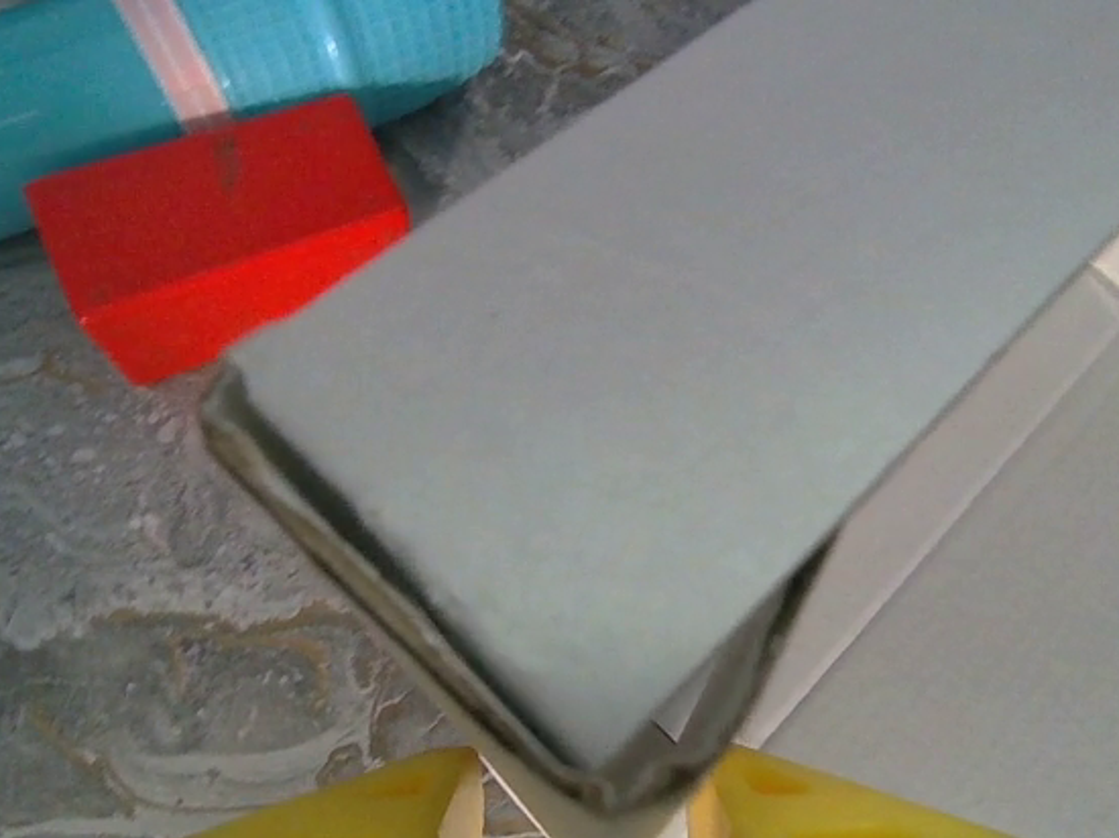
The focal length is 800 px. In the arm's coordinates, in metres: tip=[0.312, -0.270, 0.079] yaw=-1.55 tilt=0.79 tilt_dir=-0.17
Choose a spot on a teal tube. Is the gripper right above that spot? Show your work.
Teal tube: at (37, 90)
Going straight down, the gripper lands at: (517, 778)
Gap right in the picture ≈ -0.091 m
Gap up in the picture ≈ 0.112 m
Picture right, in the arm's axes = (cos(yaw), sin(yaw)) = (cos(-1.55), sin(-1.55)) = (0.021, -1.000)
Picture up, in the arm's axes = (-sin(yaw), cos(yaw)) = (1.000, 0.021)
Move = gap right × picture right + gap up × picture up = -0.091 × (0.021, -1.000) + 0.112 × (1.000, 0.021) = (0.110, 0.093) m
Target = tip + move = (0.312, -0.270) + (0.110, 0.093) = (0.422, -0.177) m
Distance to move = √(0.110² + 0.093²) = 0.144 m
Lined up (within 0.02 m)? 0.144 ≥ 0.02, so no
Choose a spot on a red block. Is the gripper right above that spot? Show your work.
Red block: at (186, 243)
Going straight down, the gripper lands at: (517, 778)
Gap right in the picture ≈ -0.064 m
Gap up in the picture ≈ 0.087 m
Picture right, in the arm's axes = (cos(yaw), sin(yaw)) = (cos(-1.55), sin(-1.55)) = (0.021, -1.000)
Picture up, in the arm's axes = (-sin(yaw), cos(yaw)) = (1.000, 0.021)
Move = gap right × picture right + gap up × picture up = -0.064 × (0.021, -1.000) + 0.087 × (1.000, 0.021) = (0.086, 0.066) m
Target = tip + move = (0.312, -0.270) + (0.086, 0.066) = (0.398, -0.204) m
Distance to move = √(0.086² + 0.066²) = 0.108 m
Lined up (within 0.02 m)? 0.108 ≥ 0.02, so no
